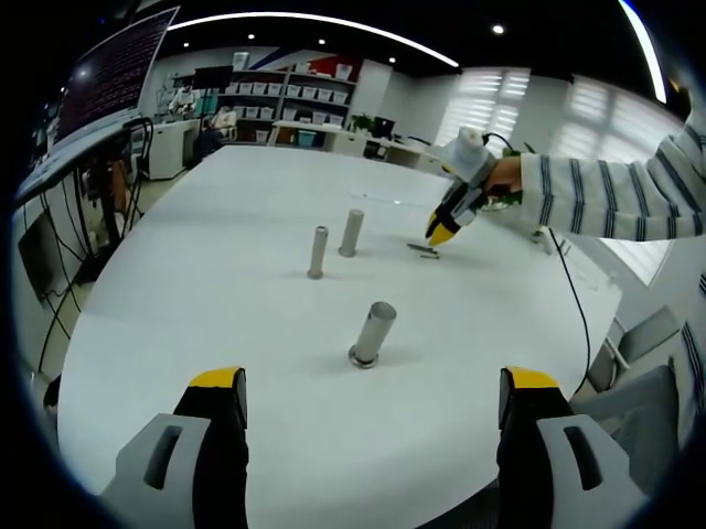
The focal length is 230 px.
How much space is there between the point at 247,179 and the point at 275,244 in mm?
311

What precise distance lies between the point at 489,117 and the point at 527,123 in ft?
2.456

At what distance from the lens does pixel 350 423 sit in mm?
150

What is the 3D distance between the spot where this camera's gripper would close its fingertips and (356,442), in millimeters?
75

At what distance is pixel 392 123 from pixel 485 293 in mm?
3789

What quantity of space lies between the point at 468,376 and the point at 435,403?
5.6cm

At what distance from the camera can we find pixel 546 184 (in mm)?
238

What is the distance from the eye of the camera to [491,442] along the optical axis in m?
0.149

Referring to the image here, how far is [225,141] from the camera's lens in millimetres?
2878

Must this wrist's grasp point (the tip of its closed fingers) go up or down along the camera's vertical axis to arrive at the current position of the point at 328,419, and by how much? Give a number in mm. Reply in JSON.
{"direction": "down", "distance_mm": 55}

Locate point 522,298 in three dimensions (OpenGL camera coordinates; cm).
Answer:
(29.4, -5.6, -37.8)

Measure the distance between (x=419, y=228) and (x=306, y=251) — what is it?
0.270 meters

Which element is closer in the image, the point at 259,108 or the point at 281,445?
the point at 281,445

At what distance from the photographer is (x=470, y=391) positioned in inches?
7.70

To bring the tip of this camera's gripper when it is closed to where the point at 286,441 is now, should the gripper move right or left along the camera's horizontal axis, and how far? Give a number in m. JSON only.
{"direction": "left", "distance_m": 0.062}

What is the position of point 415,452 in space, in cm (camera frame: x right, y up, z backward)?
(3.6, -14.3, -13.8)

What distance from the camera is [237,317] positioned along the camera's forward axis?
7.74 inches

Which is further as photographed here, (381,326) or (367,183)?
(367,183)

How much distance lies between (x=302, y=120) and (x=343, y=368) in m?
5.284

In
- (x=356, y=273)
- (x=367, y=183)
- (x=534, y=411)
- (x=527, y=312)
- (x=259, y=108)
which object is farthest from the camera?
(x=259, y=108)

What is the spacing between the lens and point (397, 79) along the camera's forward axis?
4.162m

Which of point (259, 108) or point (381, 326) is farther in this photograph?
point (259, 108)

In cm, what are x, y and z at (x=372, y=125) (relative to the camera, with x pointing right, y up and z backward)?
(4.6, 210.6, -295.1)

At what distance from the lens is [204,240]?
0.269m

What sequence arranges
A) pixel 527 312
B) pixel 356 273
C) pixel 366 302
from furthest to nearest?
pixel 527 312, pixel 356 273, pixel 366 302

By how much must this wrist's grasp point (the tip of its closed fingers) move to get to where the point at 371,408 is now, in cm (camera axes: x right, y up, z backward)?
(-0.2, -5.4, -4.9)

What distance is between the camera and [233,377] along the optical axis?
3.27 inches
